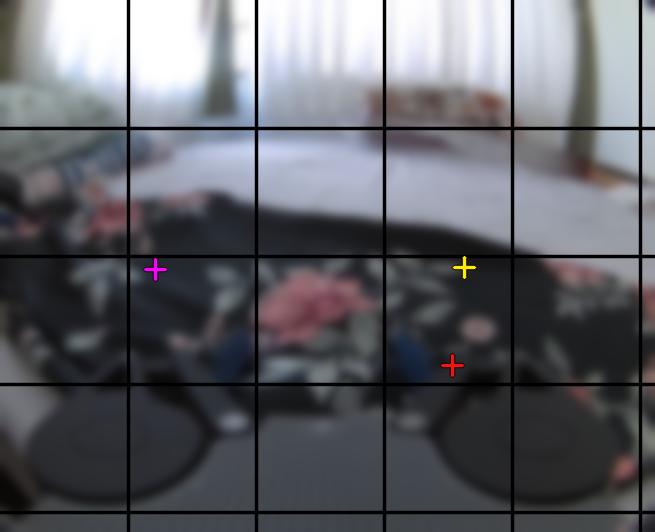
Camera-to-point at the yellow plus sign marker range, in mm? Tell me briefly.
Approximately 230 mm.
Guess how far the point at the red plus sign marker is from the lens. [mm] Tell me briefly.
It's 81 mm away.
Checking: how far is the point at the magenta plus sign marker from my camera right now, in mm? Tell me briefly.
About 211 mm from the camera.
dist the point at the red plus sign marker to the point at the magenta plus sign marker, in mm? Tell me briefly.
I'd say 214 mm.
